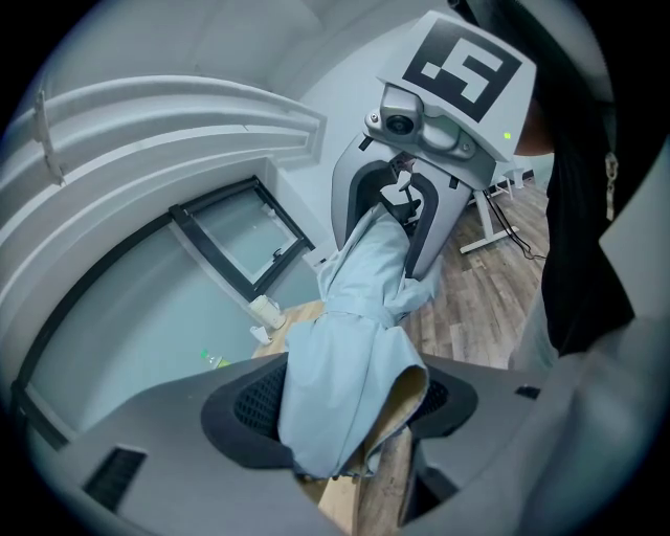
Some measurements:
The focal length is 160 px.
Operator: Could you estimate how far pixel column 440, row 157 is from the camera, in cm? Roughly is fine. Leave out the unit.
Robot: 9
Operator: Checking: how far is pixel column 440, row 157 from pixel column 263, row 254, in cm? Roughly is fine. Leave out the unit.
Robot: 146
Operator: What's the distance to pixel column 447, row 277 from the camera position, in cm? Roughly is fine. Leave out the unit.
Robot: 117
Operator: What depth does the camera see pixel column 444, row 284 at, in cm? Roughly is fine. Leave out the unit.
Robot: 115
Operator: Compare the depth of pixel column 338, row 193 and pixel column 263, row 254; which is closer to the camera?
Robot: pixel column 338, row 193
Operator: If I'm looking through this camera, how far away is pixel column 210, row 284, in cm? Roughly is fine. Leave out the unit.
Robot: 95
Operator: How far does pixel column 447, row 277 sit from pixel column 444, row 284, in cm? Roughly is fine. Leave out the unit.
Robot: 7
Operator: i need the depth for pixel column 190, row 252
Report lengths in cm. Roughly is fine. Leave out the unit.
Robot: 88
